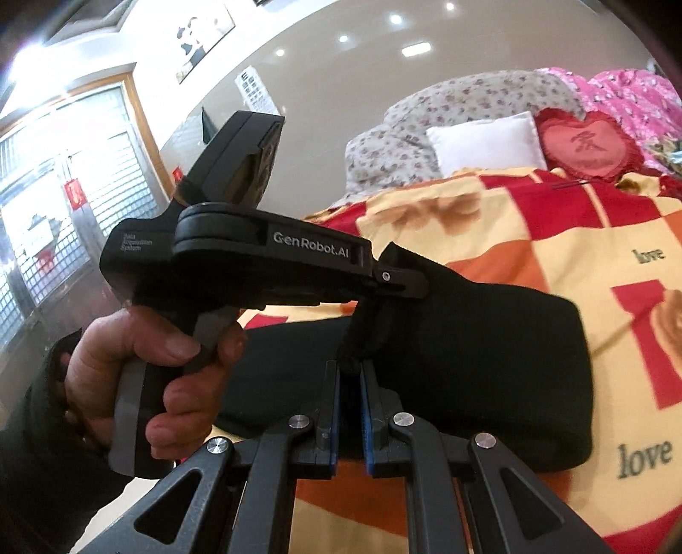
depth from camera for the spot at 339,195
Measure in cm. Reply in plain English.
Seen from the camera, the spot at 339,195 lies at a depth of 145.1 centimeters.

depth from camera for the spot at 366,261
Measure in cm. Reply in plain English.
Seen from the camera, the spot at 366,261 lies at a depth of 10.3 centimeters.

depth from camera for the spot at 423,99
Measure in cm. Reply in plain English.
Seen from the camera, the spot at 423,99 lies at a depth of 77.5 centimeters.

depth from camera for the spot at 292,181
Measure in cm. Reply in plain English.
Seen from the camera, the spot at 292,181 lies at a depth of 152.4 centimeters.

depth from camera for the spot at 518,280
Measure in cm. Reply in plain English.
Seen from the camera, the spot at 518,280 lies at a depth of 23.9 centimeters.

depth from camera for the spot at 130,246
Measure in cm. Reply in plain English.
Seen from the camera, the spot at 130,246 lies at a depth of 7.1 centimeters.

